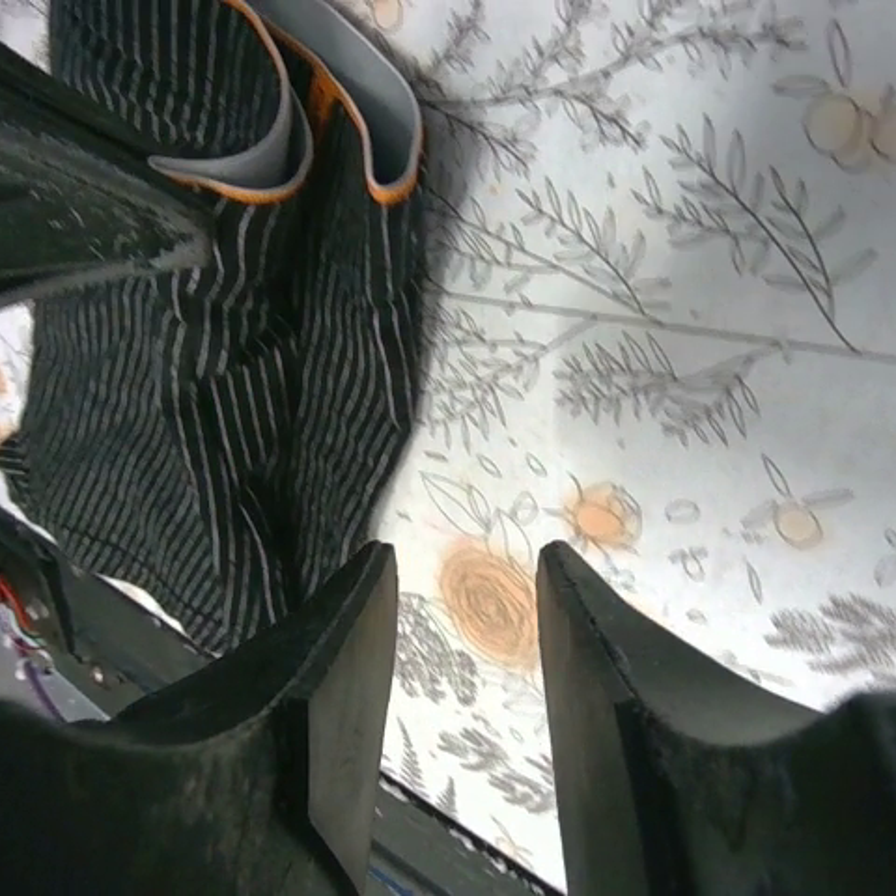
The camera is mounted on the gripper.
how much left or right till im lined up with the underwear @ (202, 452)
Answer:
90 mm to the left
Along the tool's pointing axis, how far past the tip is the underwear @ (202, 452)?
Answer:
93 mm
